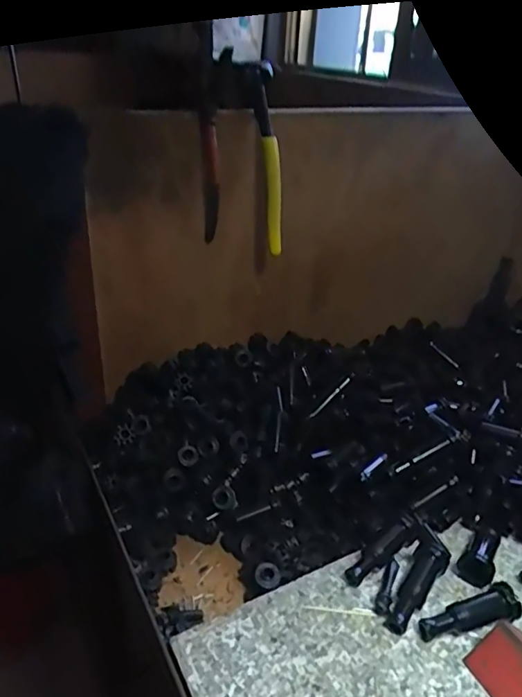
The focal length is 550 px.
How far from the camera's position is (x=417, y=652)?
351 mm

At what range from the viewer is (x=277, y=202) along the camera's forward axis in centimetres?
50.7

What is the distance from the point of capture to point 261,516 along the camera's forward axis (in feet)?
1.461

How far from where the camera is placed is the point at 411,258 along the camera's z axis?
69.7 centimetres

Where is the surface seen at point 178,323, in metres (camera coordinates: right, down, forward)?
(-0.082, -0.025, 0.551)

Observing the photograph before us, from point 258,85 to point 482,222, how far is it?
39.6 centimetres

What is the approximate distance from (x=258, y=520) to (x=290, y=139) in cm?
34.3

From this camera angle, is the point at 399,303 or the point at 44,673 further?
the point at 44,673

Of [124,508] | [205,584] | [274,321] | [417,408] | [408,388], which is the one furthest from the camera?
[274,321]

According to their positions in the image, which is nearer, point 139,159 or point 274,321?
point 139,159

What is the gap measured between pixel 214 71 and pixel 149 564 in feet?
1.276

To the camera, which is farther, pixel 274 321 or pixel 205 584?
pixel 274 321

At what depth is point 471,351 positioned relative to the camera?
0.687 meters

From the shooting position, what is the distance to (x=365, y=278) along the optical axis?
0.667m

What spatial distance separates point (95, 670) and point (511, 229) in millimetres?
1138

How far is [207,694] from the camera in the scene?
32.1 cm

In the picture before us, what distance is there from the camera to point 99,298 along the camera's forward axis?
501 mm

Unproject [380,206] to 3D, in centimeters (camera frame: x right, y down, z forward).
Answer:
(13.6, -16.2, 63.0)

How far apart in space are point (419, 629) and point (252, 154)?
1.315 ft

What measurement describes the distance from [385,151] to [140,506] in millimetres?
441

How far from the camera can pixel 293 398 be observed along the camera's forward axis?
0.525 metres

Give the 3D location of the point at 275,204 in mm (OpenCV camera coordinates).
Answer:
(13, -133, 507)

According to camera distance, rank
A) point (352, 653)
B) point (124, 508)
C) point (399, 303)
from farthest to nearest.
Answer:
point (399, 303), point (124, 508), point (352, 653)
